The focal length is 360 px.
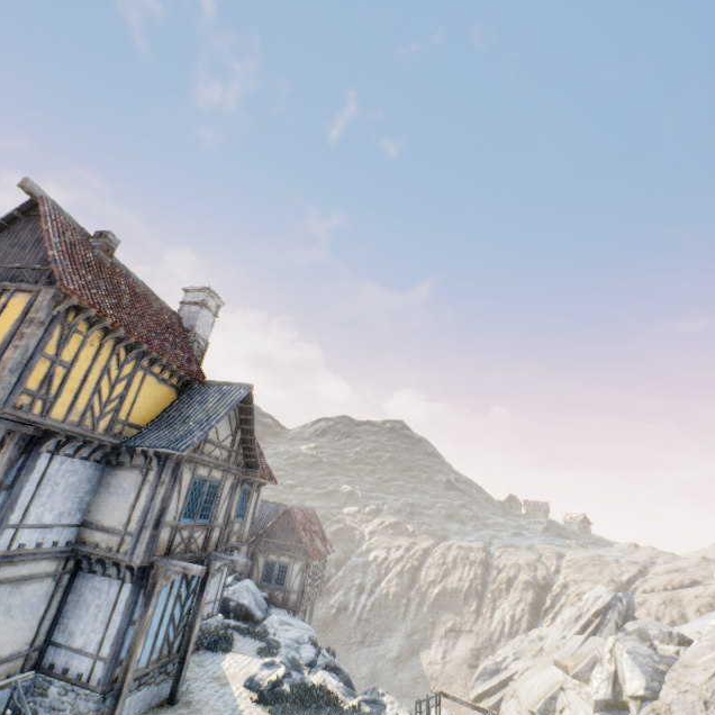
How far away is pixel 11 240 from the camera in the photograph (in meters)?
9.81

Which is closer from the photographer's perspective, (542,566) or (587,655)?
(587,655)

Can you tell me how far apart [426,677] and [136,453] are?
3990 centimetres

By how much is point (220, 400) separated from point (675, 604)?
53493mm

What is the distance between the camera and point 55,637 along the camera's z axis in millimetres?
9920

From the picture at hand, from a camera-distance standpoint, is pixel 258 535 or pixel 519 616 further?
pixel 519 616

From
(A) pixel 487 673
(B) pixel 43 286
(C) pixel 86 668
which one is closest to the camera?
(B) pixel 43 286

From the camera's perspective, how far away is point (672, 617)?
36.9 m

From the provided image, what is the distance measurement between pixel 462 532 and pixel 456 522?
763 centimetres

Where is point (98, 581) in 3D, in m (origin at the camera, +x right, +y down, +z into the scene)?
(-7.48, 6.49, 10.35)

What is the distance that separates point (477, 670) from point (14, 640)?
136 ft

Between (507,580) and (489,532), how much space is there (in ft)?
85.0

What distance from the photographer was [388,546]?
59981 mm

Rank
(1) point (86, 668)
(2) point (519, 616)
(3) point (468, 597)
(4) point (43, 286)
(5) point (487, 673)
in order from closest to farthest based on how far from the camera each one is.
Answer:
1. (4) point (43, 286)
2. (1) point (86, 668)
3. (5) point (487, 673)
4. (2) point (519, 616)
5. (3) point (468, 597)

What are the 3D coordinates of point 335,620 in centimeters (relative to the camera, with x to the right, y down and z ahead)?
(-261, 3105, 4232)

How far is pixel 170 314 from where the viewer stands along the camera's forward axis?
1535cm

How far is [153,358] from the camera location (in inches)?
472

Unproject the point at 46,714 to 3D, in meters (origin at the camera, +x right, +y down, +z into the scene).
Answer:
(-7.81, 8.97, 8.99)

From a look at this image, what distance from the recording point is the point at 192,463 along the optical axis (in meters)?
11.7

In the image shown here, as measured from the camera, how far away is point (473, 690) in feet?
109

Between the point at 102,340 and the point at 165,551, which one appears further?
the point at 165,551

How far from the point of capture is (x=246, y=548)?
2412cm

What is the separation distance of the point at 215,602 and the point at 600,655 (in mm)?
30853
